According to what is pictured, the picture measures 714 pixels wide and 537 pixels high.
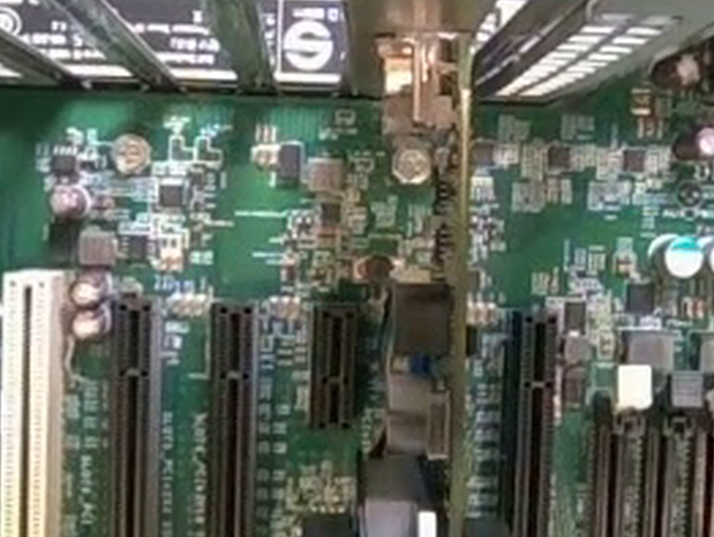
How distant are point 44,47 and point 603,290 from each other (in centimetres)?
12.2

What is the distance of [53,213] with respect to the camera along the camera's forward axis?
0.726ft

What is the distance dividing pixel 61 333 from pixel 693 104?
0.139 meters

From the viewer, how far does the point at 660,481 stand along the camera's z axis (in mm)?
225

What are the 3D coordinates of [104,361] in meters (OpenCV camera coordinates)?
(-0.052, 0.019, 0.221)

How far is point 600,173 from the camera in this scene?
226mm

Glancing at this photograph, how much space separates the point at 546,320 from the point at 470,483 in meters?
0.039

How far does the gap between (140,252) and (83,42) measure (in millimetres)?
53

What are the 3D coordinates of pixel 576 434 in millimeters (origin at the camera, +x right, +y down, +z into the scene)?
(46, 35, 227)

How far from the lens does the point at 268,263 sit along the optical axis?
22.4cm

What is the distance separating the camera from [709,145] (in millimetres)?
219

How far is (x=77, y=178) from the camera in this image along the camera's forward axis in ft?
0.726

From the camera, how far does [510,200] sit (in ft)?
0.740

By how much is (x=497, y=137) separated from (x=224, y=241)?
6.1cm

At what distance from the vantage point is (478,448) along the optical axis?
8.91 inches

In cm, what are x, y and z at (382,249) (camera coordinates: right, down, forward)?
(0.5, -0.4, 22.5)

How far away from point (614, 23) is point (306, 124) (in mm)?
98

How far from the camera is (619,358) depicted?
0.227m
